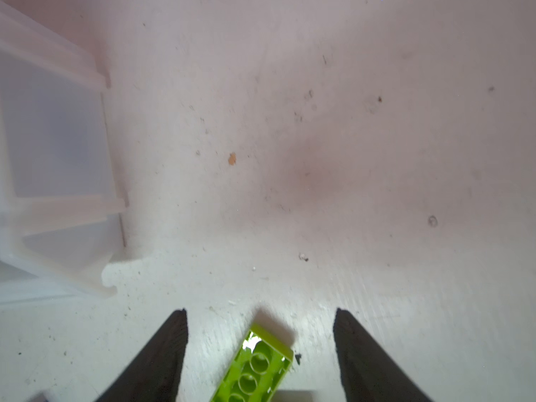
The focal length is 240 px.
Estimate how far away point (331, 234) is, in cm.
15.1
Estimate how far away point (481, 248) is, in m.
0.131
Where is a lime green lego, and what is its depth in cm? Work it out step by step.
Pixel: (262, 362)
Endpoints: (232, 362), (277, 387)
Apparent size = √((277 - 232)² + (387 - 362)²) = 51 px
True size ≈ 3.2 cm
Distance = focal length · true size / apparent size = 240 · 3.2 / 51 = 15.1 cm
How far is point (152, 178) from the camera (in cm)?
18.0
